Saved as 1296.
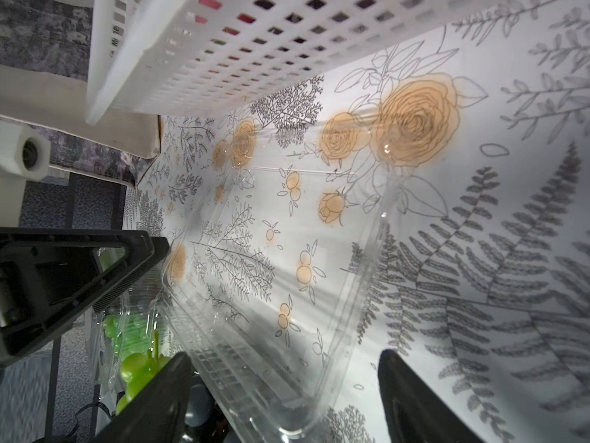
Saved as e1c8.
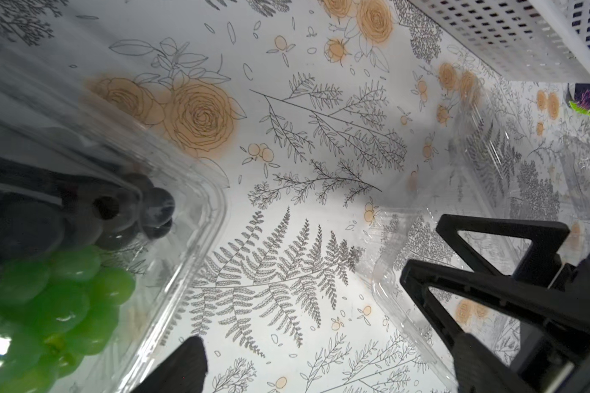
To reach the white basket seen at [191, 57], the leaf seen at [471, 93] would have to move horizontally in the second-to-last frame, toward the left.
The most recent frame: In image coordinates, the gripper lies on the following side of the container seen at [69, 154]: right.
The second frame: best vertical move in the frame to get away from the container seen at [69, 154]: down
